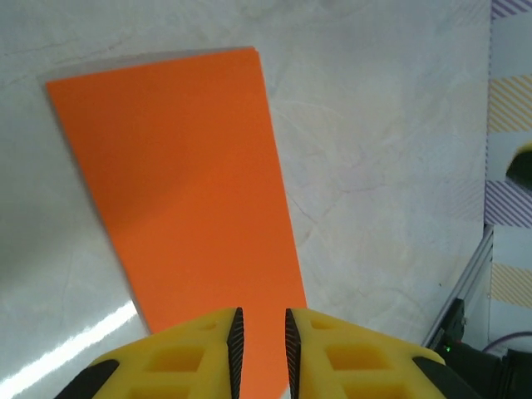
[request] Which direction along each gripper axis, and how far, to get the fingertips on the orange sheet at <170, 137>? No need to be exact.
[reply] It's 4 centimeters left, 4 centimeters up and 6 centimeters forward in the gripper's frame.
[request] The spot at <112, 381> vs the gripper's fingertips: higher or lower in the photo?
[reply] In the photo, the spot at <112, 381> appears lower than the gripper's fingertips.
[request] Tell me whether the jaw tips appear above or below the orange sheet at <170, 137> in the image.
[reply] The jaw tips appear below the orange sheet at <170, 137> in the image.
